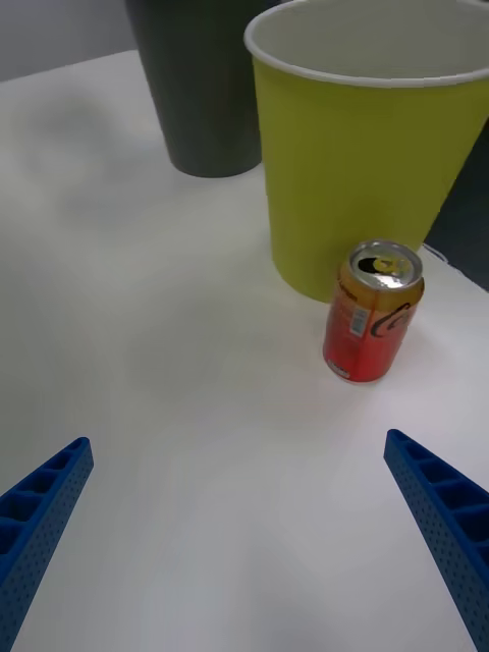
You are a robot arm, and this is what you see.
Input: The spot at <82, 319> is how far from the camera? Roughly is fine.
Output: 17 inches
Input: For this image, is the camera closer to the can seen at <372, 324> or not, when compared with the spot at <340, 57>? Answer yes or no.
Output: yes
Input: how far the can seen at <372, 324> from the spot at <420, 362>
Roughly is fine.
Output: 5 inches
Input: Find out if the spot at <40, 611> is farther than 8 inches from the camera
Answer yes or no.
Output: yes
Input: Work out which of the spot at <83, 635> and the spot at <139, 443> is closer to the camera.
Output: the spot at <83, 635>
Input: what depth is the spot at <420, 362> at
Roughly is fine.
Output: 15 inches
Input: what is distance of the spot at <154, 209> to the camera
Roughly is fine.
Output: 22 inches
